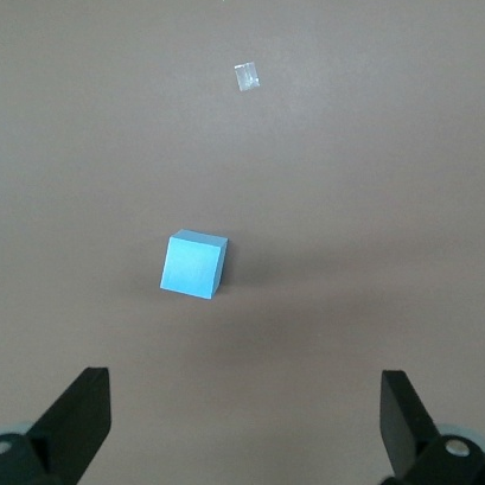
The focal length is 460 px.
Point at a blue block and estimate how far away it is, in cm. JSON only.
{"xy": [195, 259], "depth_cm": 51.9}
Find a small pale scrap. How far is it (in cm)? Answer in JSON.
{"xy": [247, 76], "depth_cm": 54.3}
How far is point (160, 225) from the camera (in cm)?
57.1
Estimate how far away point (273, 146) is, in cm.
55.5
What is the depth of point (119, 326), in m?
0.59
